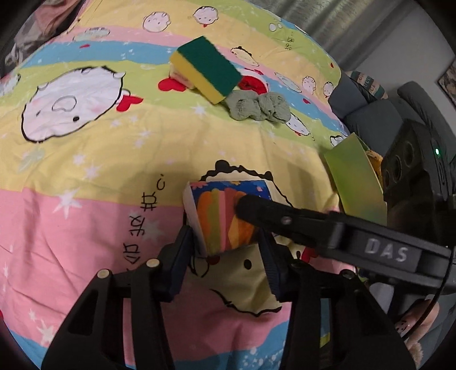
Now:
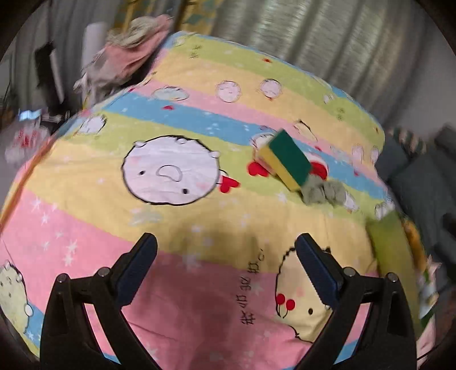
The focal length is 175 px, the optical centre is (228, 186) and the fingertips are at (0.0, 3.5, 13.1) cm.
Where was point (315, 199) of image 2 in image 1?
[247, 112]
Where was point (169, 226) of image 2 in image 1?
[48, 161]
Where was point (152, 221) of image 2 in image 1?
[36, 161]
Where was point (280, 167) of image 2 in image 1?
[196, 75]
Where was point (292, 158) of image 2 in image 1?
[212, 64]
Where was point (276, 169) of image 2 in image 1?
[192, 80]
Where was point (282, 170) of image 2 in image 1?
[199, 78]
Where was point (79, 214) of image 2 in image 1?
out of view
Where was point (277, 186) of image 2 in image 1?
[195, 99]
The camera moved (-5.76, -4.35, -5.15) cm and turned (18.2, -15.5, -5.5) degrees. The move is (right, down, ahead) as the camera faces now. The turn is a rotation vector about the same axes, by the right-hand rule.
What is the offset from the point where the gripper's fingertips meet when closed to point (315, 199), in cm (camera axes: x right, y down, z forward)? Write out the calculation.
Match in image 1: (247, 112)
Lens distortion: too large to triangulate
Depth ≈ 26.8 cm
Right of the camera ≈ 14.6 cm
Down from the camera ≈ 2.1 cm
Offset = (right, down, depth) − fingertips = (14.6, 2.1, 26.8) − (0.0, 3.5, 13.1) = (14.6, -1.4, 13.7) cm
If I closed now, would that point be between the fingertips? no
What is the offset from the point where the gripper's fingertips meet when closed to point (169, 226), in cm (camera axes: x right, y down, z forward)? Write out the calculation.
Match in image 1: (48, 161)
Lens distortion: too large to triangulate
Depth ≈ 18.4 cm
Right of the camera ≈ -6.6 cm
Down from the camera ≈ 4.4 cm
Offset = (right, down, depth) − fingertips = (-6.6, 4.4, 18.4) − (0.0, 3.5, 13.1) = (-6.6, 0.9, 5.3) cm
If I closed now, would that point be between the fingertips? no
